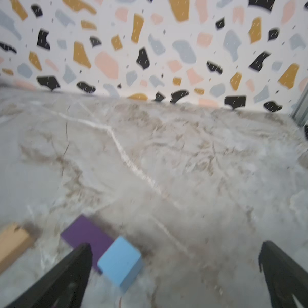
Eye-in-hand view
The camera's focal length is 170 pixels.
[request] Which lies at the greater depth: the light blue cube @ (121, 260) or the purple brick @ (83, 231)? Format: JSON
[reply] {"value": "purple brick"}
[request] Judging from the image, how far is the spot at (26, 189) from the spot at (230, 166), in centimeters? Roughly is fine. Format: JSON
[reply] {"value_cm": 31}
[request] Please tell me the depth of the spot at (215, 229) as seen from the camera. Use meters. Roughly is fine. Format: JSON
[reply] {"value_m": 0.21}
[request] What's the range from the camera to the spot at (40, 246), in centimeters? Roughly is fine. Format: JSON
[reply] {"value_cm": 21}
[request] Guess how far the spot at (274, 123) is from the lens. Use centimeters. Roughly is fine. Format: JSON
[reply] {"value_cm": 36}
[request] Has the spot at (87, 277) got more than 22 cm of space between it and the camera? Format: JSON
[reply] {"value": false}
